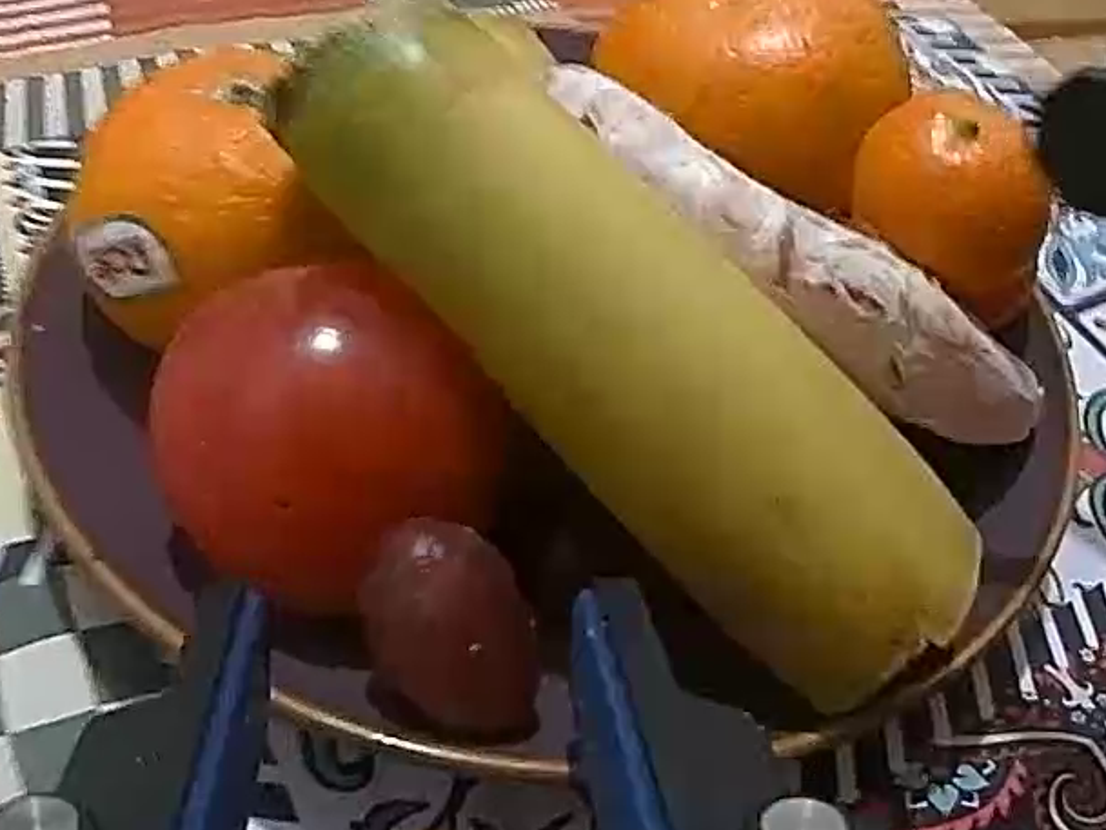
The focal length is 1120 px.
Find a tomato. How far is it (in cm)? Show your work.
Location: (316, 411)
Endpoints: (174, 520), (457, 339)
Apparent size = √((457 - 174)² + (520 - 339)²) = 336 px
Actual size ≈ 4.5 cm
Distance from the camera = focal length · actual size / apparent size = 1120 · 4.5 / 336 = 15.0 cm
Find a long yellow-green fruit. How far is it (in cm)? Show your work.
Location: (680, 395)
Endpoints: (536, 430), (720, 254)
Apparent size = √((720 - 536)² + (430 - 254)²) = 255 px
Actual size ≈ 3.2 cm
Distance from the camera = focal length · actual size / apparent size = 1120 · 3.2 / 255 = 14.1 cm
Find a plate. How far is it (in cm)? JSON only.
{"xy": [75, 369], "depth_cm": 18.8}
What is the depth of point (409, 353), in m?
0.142
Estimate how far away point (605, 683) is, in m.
0.100
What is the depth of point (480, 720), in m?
0.132
